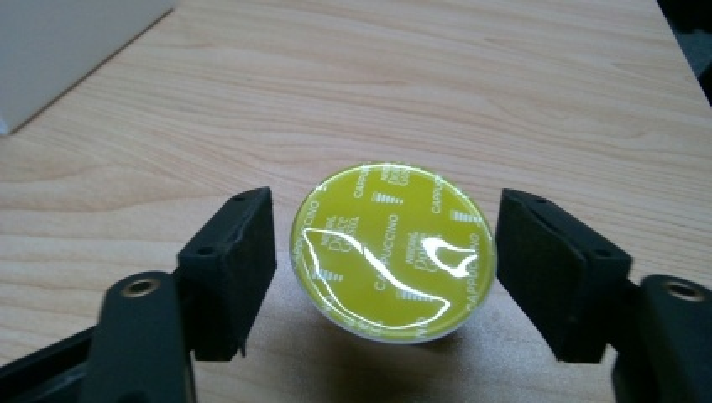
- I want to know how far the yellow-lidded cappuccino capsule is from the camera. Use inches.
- ~3.6 inches.
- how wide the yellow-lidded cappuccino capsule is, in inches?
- ~1.9 inches.
